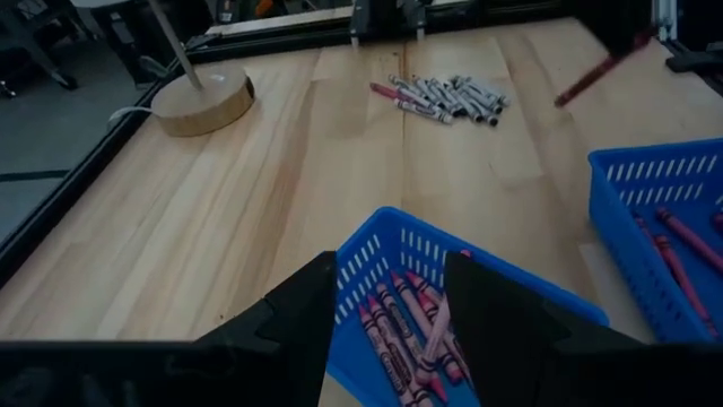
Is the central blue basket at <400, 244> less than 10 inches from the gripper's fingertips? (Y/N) Y
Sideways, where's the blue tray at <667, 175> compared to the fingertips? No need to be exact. Something like 9 inches right.
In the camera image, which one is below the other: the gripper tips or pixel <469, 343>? In the camera image, pixel <469, 343> is below the gripper tips.
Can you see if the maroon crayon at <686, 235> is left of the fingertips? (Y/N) N
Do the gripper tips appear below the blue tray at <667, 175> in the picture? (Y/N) Y.
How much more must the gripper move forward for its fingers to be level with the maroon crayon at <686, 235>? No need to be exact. Around 6 inches forward.
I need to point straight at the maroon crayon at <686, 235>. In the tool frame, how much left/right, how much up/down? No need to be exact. Move the gripper 9 inches right and 2 inches down.
